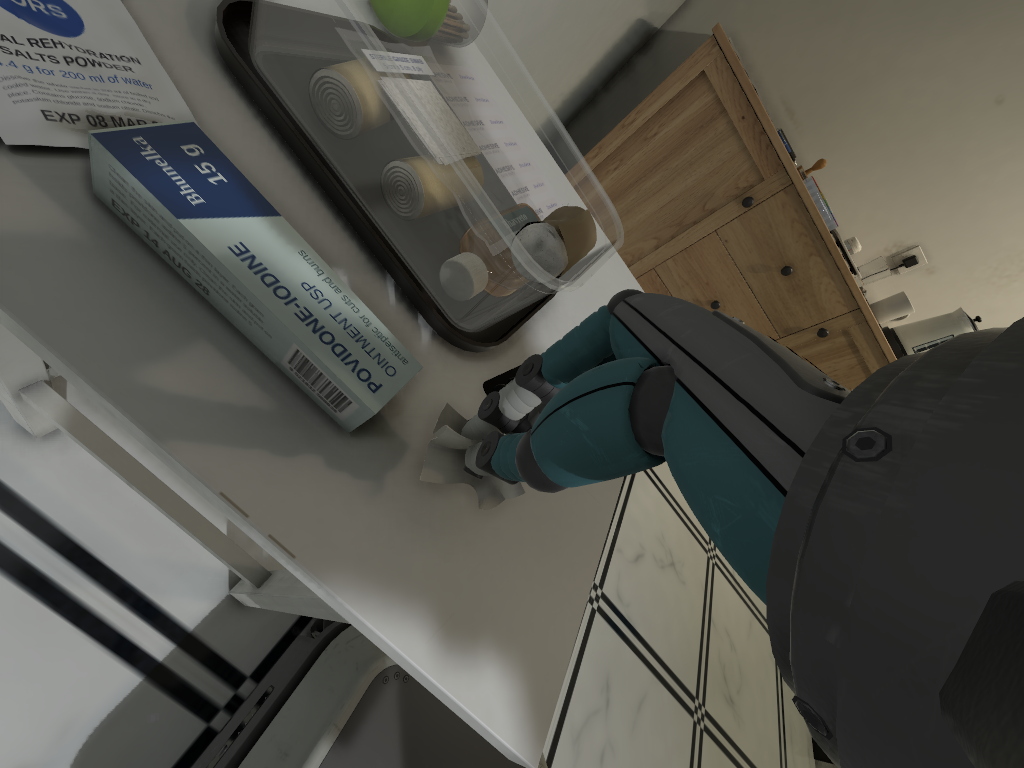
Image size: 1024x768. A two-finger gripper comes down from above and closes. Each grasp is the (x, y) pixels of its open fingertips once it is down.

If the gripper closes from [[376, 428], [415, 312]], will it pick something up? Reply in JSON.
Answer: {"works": false, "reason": "finger_hits_object"}

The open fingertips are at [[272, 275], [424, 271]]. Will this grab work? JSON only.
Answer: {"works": false, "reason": "finger_hits_object"}

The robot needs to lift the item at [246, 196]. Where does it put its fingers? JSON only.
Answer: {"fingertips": [[168, 343], [343, 268]]}

